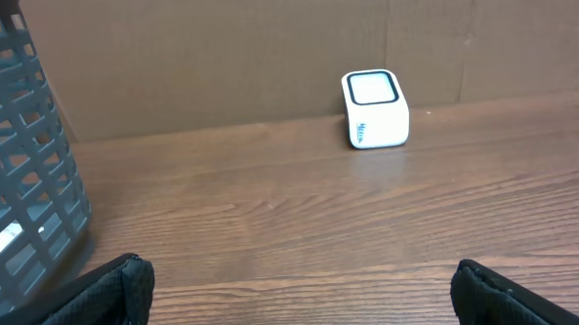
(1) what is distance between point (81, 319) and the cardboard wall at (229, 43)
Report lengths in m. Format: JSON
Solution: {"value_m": 0.559}
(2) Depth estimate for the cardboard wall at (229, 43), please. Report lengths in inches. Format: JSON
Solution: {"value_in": 22.3}
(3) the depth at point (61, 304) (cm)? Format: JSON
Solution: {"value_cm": 6.6}
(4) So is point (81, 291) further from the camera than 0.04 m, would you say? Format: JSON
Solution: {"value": true}
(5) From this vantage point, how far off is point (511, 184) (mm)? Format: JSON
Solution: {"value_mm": 362}
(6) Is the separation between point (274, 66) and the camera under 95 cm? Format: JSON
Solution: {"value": true}
